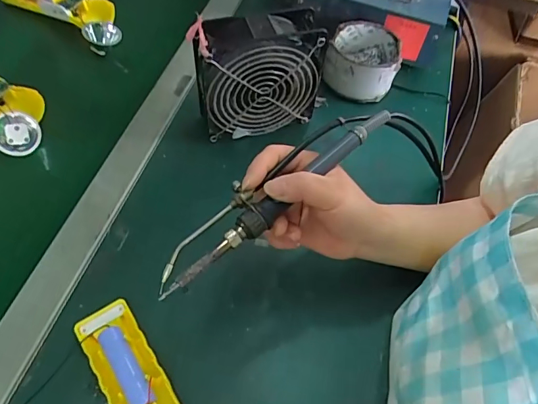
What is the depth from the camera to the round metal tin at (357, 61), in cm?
52.1
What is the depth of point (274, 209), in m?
0.308
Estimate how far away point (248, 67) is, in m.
0.420
